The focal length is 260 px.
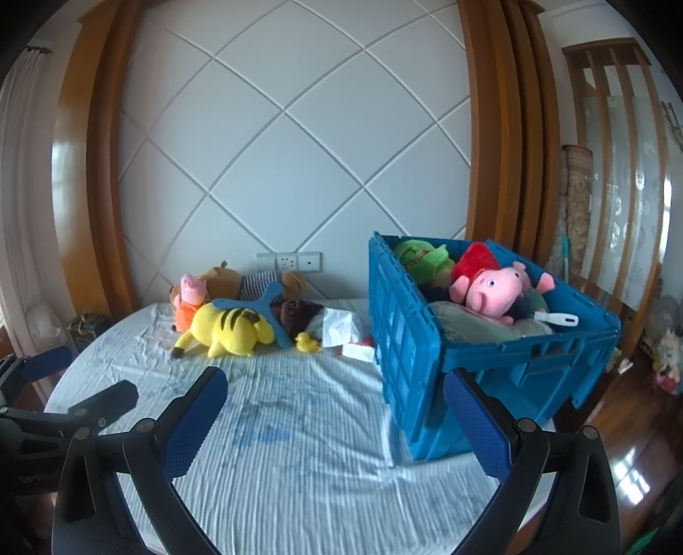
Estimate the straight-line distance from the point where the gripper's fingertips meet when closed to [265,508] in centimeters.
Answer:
39.4

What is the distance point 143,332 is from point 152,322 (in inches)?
2.83

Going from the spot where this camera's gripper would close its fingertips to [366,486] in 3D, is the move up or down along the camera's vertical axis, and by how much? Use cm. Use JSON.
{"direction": "down", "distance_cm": 30.7}

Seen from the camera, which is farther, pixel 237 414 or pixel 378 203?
pixel 378 203

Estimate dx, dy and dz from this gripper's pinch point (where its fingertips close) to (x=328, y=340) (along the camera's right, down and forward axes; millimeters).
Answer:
(-23, 99, 584)

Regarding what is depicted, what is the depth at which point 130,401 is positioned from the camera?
0.358ft

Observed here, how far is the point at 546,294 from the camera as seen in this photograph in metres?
0.471

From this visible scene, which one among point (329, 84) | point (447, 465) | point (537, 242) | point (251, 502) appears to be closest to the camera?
point (251, 502)

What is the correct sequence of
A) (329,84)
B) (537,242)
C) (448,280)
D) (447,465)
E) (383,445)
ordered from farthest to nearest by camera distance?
(537,242) > (329,84) > (448,280) > (383,445) > (447,465)

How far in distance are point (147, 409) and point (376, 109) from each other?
1214 millimetres

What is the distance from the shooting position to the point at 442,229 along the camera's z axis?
1045mm

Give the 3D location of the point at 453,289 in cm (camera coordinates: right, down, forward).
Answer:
(23.0, -0.2, 48.2)

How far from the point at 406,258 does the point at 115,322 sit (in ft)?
4.139

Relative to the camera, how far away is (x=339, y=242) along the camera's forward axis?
3.388 ft

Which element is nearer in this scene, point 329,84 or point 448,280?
point 448,280

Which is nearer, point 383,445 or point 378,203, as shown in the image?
point 383,445

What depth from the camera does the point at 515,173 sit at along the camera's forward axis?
809 mm

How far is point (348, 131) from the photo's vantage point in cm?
85.9

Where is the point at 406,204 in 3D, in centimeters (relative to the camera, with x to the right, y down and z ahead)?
(28.0, -34.5, 99.4)

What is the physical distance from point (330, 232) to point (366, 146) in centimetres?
36.9

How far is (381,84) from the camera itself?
0.784 m

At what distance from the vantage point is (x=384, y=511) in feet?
1.035

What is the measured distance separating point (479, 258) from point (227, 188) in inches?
35.05

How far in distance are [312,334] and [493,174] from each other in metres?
0.929

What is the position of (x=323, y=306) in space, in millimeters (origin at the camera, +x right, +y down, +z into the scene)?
(-46, 55, 914)

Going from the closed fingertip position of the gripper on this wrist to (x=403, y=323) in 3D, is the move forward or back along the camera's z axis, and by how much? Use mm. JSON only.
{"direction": "forward", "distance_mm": 233}

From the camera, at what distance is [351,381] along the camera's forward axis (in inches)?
24.80
